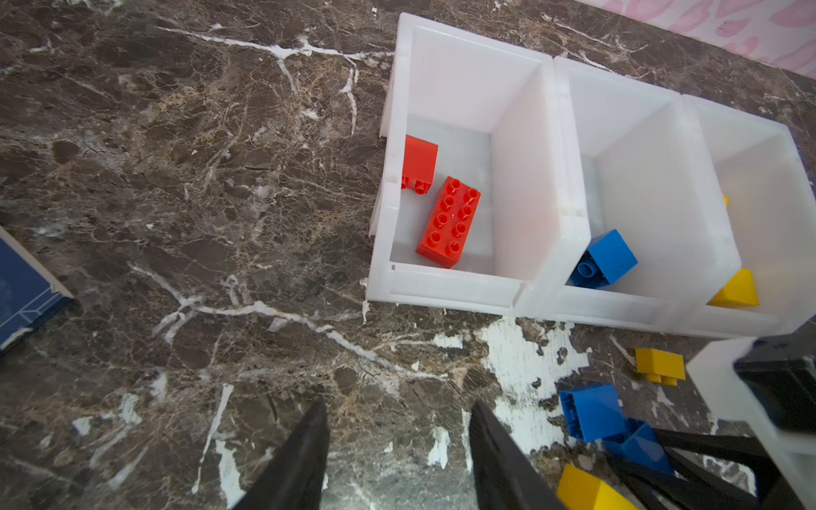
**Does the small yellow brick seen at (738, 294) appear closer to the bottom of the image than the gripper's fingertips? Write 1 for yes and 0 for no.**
0

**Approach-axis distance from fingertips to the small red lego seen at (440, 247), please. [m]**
0.139 m

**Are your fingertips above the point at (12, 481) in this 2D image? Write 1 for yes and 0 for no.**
1

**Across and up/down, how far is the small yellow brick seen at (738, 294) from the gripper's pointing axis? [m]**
right 0.302 m; down 0.055 m

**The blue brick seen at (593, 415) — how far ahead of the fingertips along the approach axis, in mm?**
78 mm

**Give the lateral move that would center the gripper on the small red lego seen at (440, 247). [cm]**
right 3.5 cm

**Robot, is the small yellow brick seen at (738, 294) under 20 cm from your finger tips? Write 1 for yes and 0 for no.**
0

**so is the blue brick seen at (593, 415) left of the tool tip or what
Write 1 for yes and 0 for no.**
0

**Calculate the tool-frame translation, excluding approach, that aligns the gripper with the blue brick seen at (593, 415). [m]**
right 0.149 m; down 0.110 m

